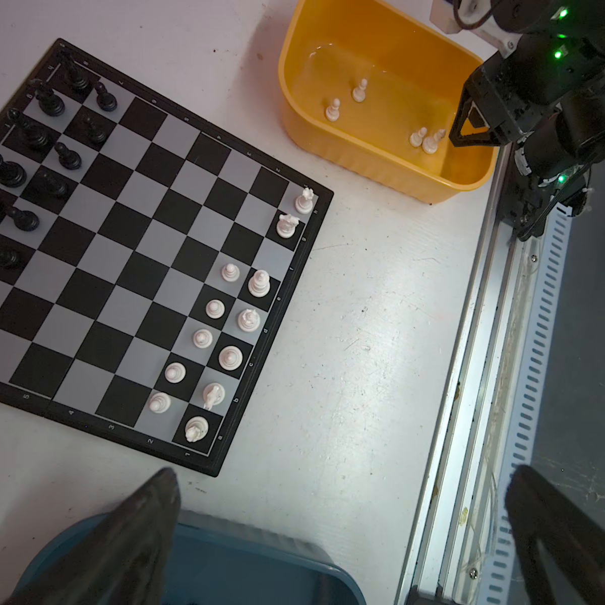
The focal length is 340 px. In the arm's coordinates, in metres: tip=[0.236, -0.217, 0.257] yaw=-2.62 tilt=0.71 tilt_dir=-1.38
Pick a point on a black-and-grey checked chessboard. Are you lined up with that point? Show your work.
Black-and-grey checked chessboard: at (61, 335)
Where the gripper would land if lowered vertically: (269, 405)
Error right in the image ≈ -0.169 m
Error up in the image ≈ 0.059 m
Image right, in the arm's axes = (cos(yaw), sin(yaw)) = (cos(-2.62), sin(-2.62)) = (-0.867, -0.498)
Image up, in the arm's axes = (-sin(yaw), cos(yaw)) = (0.498, -0.867)
Move = error right × image right + error up × image up = -0.169 × (-0.867, -0.498) + 0.059 × (0.498, -0.867) = (0.176, 0.033) m
Goal = tip + move = (0.236, -0.217) + (0.176, 0.033) = (0.412, -0.184) m
Length of the move = √(0.176² + 0.033²) = 0.179 m
Lined up (within 0.02 m)? 0.179 ≥ 0.02, so no
